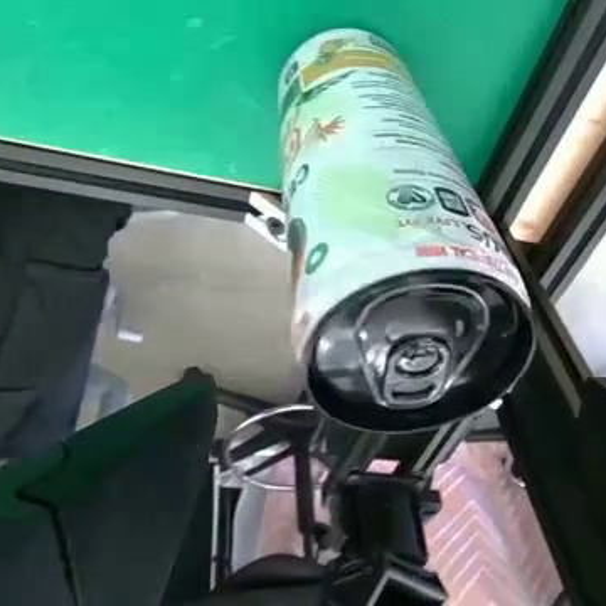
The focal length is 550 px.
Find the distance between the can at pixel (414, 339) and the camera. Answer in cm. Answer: The can at pixel (414, 339) sits about 12.5 centimeters away.
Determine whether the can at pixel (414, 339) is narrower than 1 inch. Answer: no
